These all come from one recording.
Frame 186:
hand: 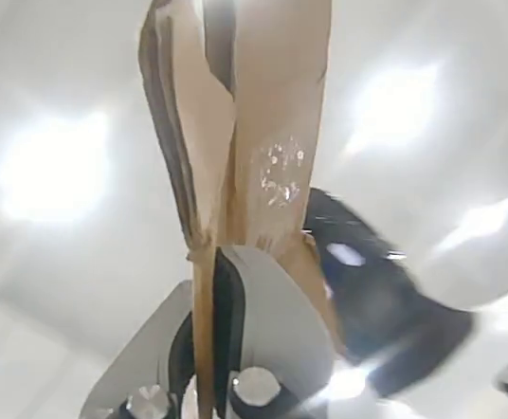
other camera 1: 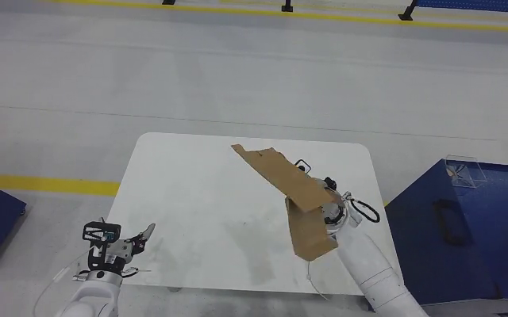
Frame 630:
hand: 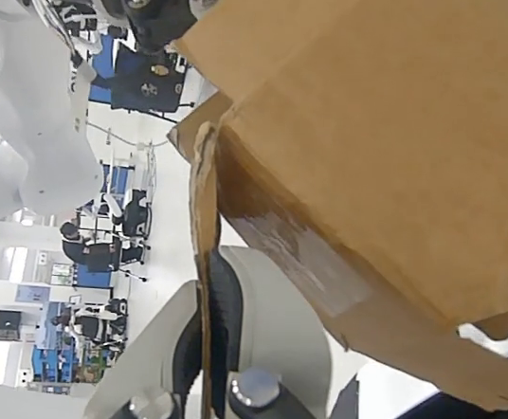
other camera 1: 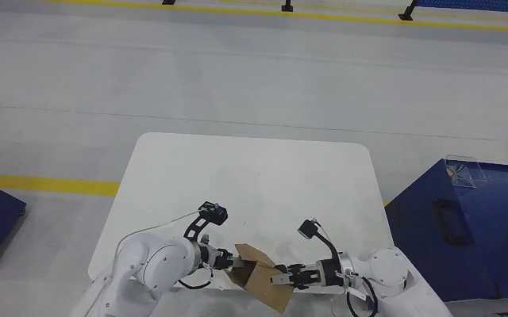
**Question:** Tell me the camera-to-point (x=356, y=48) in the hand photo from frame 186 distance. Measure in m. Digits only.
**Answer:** 4.12

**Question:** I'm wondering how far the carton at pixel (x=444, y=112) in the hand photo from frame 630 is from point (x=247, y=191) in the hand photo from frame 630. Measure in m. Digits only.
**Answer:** 0.05

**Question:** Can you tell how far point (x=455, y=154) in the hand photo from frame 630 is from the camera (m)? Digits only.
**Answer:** 0.11

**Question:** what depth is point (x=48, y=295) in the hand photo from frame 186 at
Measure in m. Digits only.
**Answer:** 3.88

